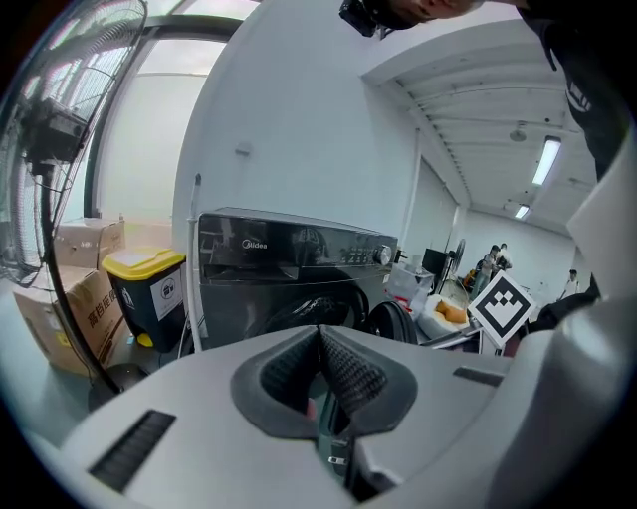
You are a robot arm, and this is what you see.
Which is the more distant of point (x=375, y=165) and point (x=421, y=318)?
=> point (x=421, y=318)
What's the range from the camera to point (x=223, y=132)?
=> 0.72 m
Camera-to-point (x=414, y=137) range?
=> 1.63 m
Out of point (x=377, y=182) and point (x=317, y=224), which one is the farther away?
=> point (x=377, y=182)
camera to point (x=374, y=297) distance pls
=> 0.55 m
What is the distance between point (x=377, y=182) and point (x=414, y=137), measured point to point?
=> 1.17 m
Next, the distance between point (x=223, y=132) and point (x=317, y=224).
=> 1.00 m
